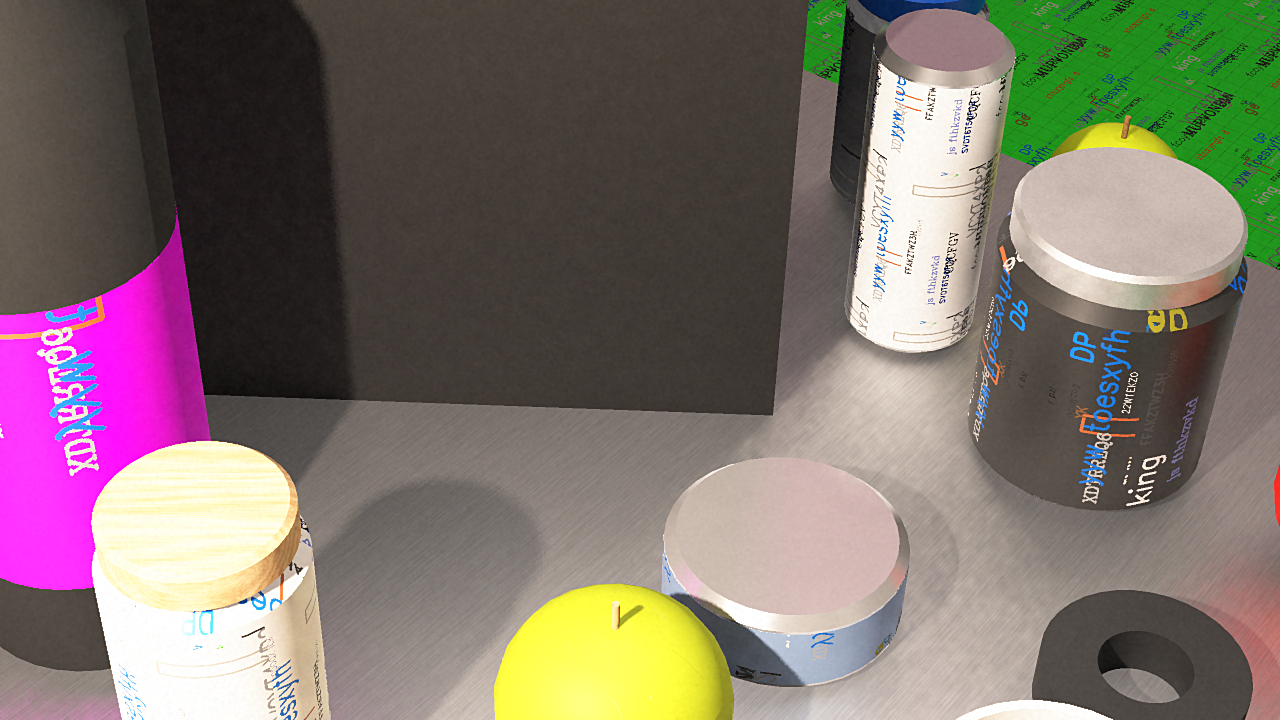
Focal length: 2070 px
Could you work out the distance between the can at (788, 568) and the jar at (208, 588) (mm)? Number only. 218
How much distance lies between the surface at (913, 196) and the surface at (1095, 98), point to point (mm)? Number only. 1546
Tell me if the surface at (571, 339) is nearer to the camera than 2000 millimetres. yep
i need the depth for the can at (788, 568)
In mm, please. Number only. 699
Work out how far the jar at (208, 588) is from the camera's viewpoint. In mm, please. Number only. 558
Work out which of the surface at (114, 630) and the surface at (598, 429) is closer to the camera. surface at (114, 630)
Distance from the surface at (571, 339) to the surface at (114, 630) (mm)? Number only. 258
